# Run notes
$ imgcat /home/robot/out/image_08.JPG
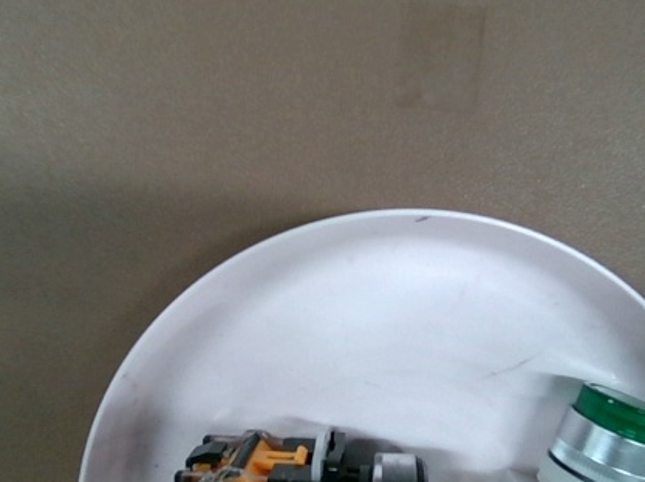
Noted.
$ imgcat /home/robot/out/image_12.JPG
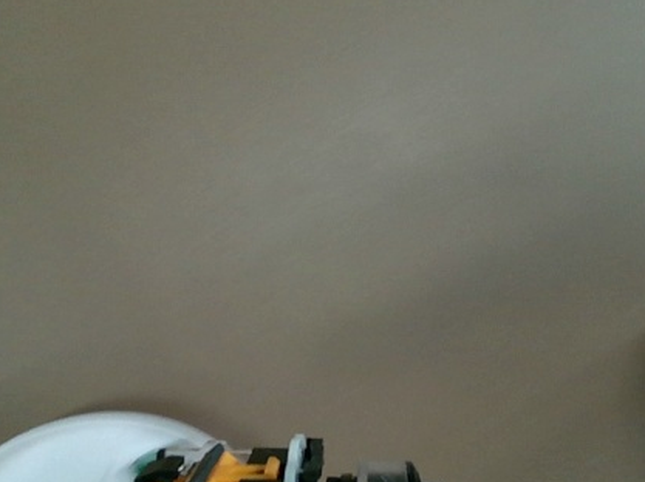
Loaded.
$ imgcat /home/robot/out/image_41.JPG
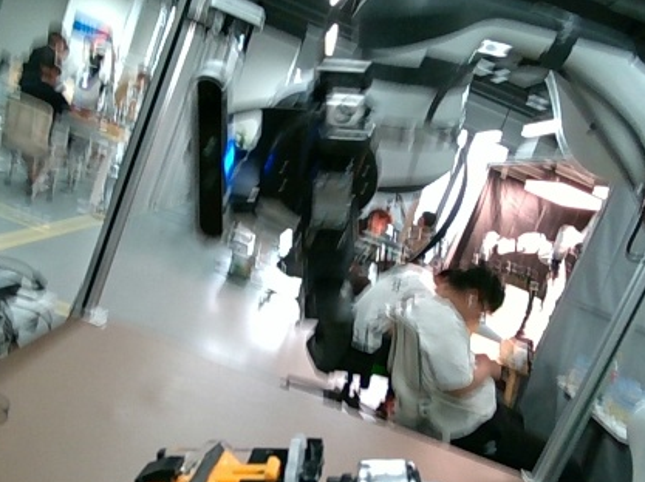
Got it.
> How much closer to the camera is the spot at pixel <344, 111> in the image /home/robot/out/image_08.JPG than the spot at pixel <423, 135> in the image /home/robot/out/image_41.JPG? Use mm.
303 millimeters.
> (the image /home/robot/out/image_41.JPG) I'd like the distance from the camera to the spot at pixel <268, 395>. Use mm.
Approx. 1336 millimeters.
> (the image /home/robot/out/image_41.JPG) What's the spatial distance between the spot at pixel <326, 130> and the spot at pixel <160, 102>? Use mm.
Approx. 1077 millimeters.
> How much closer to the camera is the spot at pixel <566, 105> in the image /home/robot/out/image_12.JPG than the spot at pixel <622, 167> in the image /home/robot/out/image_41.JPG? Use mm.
150 millimeters.
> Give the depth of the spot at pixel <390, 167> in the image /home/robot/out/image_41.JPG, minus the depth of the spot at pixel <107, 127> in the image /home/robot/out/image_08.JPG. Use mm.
295 millimeters.
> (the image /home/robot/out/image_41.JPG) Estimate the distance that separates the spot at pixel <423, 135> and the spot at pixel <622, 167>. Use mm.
Approx. 215 millimeters.
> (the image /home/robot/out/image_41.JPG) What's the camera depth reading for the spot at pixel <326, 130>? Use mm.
Approx. 406 millimeters.
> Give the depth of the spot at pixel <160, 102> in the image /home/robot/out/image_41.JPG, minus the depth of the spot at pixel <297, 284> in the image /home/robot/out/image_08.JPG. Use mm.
1213 millimeters.
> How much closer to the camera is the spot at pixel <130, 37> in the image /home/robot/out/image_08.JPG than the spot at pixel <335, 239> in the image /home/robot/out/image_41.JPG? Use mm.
244 millimeters.
